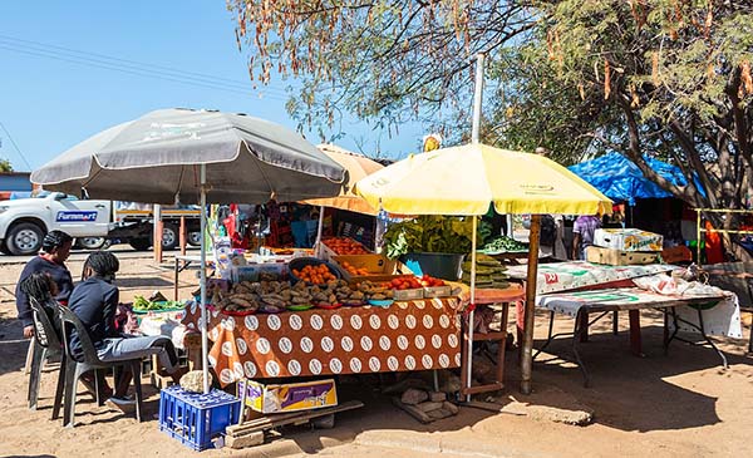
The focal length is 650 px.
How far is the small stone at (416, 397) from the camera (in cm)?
565.6
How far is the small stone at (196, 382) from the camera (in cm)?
500.4
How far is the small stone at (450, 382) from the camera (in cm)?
588.7
